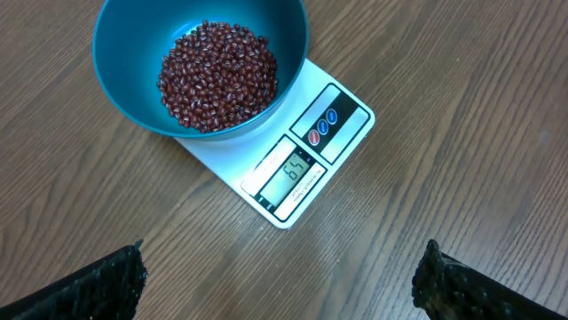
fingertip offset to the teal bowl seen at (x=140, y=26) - left by 5.2 inches, up by 2.7 inches, forward by 8.5 inches
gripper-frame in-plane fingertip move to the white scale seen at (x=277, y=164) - left by 0.3 inches, down by 2.1 inches
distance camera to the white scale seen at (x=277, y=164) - 11.1 inches
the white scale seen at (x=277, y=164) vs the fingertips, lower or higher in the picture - higher
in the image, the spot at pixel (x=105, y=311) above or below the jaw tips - below
